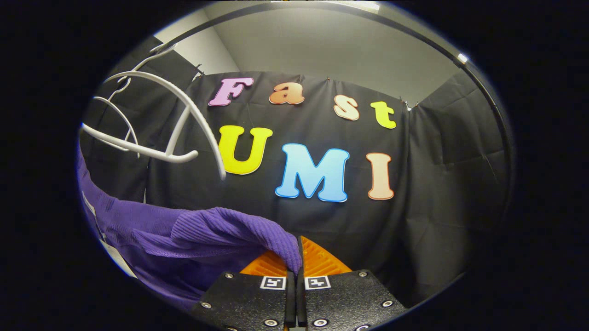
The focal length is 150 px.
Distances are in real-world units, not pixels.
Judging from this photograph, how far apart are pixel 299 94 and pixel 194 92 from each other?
841 mm

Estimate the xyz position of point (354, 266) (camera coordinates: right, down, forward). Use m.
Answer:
(0.334, 0.630, 0.612)

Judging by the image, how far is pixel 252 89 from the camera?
2.730 ft

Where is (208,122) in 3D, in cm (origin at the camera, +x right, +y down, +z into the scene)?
(-53.8, -32.8, 75.9)

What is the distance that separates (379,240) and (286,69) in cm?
278.0

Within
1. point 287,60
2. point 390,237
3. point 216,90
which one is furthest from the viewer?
point 287,60

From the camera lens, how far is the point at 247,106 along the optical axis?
2.616ft

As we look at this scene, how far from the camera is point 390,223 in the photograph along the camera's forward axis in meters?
0.639

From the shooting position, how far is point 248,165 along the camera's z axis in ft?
2.360

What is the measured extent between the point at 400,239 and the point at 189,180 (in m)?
1.222

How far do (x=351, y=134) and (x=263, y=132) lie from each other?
0.488 meters

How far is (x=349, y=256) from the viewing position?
2.055 feet

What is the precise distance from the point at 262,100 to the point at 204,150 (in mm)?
489

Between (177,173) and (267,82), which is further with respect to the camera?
(267,82)

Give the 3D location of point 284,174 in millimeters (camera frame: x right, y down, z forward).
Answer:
(-54, 29, 715)

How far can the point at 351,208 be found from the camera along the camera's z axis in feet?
2.234

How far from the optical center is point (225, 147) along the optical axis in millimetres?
731

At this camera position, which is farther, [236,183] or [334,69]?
[334,69]

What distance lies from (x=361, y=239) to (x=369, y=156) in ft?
1.684

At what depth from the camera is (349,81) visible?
2.036 m

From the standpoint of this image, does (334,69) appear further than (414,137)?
Yes

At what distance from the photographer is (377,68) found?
1509 mm

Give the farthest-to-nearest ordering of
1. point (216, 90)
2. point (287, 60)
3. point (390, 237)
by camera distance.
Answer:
point (287, 60)
point (216, 90)
point (390, 237)
